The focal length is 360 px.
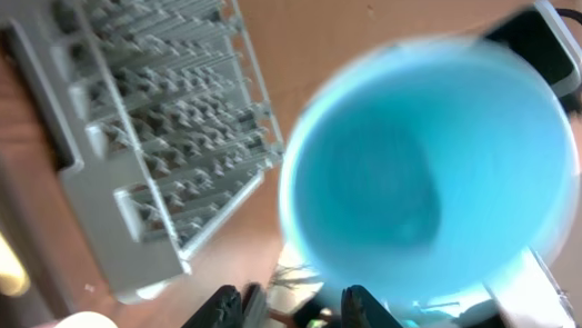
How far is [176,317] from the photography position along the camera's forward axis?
493mm

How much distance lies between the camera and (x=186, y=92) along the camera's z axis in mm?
627

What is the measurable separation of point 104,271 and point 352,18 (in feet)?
2.438

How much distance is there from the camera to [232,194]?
679mm

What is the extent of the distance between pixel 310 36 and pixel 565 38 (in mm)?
772

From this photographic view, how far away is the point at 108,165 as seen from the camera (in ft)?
1.195

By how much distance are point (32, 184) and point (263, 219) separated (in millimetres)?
586

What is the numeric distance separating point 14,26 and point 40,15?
0.027 meters

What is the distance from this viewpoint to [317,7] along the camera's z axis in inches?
34.12

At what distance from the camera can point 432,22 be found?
829mm

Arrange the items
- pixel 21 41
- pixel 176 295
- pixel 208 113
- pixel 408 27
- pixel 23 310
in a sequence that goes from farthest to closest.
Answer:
pixel 408 27, pixel 208 113, pixel 176 295, pixel 21 41, pixel 23 310

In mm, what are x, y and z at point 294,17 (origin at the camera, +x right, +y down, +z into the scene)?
(9, -354, 884)

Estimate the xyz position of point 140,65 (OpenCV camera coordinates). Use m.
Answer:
(-0.225, -0.148, 0.542)

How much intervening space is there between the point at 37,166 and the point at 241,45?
522 mm

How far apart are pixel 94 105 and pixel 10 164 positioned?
0.093m

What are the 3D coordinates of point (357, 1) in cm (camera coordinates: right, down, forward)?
(15.3, -37.5, 84.6)

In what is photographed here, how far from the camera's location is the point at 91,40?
0.335 metres

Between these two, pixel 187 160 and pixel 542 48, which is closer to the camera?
pixel 542 48

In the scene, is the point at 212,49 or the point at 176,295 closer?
the point at 176,295

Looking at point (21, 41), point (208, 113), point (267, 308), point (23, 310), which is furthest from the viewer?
point (267, 308)

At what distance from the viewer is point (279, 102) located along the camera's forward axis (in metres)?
0.957

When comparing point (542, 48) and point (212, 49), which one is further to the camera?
point (212, 49)

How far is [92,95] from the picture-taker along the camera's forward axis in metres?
0.353
